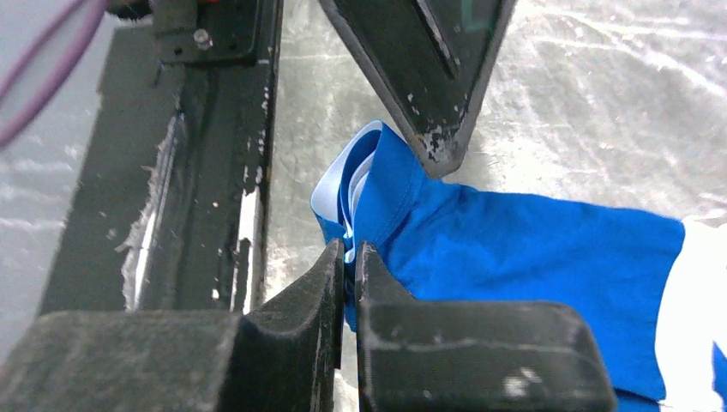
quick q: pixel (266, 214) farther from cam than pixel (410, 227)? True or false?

True.

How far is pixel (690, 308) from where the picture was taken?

6.7 inches.

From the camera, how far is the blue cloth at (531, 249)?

7.3 inches.

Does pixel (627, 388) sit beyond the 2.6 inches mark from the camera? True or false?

True.

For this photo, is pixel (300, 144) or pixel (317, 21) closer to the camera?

Pixel (300, 144).

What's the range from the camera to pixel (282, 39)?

11.0 inches.

